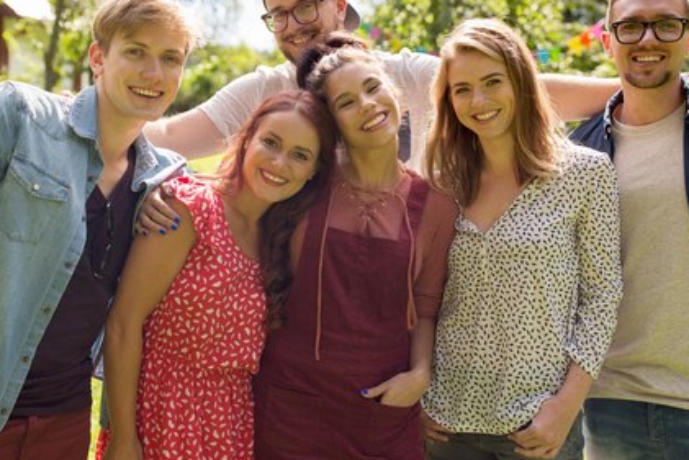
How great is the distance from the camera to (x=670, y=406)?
2976 mm

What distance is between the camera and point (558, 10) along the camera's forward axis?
8753mm

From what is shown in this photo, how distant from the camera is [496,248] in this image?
292 centimetres

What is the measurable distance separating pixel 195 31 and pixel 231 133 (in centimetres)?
83

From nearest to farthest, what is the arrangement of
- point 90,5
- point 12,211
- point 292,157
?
point 12,211, point 292,157, point 90,5

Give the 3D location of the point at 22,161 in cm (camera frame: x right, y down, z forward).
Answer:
(-87, -18, 257)

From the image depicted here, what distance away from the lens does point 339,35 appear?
10.8 ft

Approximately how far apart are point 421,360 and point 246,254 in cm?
64

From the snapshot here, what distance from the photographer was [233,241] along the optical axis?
3.00 m

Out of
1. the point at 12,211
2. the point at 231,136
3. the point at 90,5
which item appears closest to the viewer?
the point at 12,211

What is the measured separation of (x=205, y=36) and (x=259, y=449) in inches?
53.5

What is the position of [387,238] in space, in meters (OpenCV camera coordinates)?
(0.13, 0.03, 3.03)

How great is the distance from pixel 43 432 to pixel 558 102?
81.6 inches

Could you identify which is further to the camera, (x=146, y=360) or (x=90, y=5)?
(x=90, y=5)

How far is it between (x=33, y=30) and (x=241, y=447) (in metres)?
10.0

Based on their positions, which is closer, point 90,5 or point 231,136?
point 231,136

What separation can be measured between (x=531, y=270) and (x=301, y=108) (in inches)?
34.5

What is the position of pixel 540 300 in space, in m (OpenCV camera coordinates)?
(0.58, 0.21, 2.88)

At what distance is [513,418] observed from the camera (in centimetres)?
286

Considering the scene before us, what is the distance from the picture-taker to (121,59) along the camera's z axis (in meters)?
2.81

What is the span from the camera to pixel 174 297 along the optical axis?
2.92 m

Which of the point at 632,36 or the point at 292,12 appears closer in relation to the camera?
the point at 632,36

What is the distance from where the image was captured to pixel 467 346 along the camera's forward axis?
2975 millimetres
